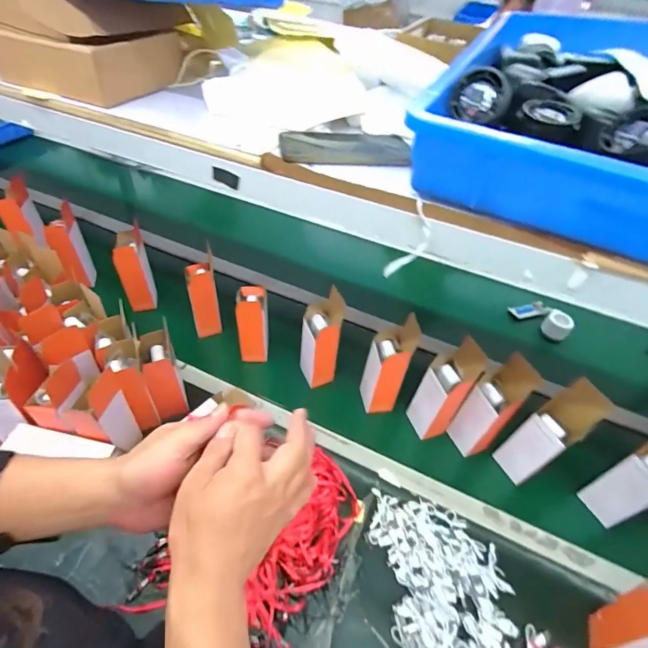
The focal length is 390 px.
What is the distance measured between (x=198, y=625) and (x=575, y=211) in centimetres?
43.6

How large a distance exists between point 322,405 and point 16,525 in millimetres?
800

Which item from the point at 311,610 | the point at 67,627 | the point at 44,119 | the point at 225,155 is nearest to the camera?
the point at 67,627

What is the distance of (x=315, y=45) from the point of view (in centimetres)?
53.9

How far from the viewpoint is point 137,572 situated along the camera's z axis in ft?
2.032

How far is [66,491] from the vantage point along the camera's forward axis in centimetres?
32.2

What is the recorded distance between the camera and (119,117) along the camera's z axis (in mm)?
491

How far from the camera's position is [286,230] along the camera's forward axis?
4.694 feet

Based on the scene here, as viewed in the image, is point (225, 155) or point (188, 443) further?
point (225, 155)

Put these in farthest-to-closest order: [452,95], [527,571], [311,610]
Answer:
1. [527,571]
2. [311,610]
3. [452,95]

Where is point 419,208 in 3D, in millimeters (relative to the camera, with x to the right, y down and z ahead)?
(97, -120, 404)

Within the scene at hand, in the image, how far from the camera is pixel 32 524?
0.321m

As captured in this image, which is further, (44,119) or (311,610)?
(311,610)

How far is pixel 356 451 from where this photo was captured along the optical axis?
786mm

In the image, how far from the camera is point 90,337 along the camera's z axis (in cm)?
68.3

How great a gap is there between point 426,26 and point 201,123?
49.6 centimetres

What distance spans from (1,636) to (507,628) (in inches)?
25.68

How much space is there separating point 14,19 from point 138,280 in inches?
20.13

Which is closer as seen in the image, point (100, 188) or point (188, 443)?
point (188, 443)

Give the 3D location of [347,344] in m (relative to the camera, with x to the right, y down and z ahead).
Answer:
(0.057, 0.052, 1.030)

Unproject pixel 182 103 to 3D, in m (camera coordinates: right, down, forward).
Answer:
(-0.217, -0.338, 0.575)

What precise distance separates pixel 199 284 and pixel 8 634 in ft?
2.046

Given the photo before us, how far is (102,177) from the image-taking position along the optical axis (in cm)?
163.6
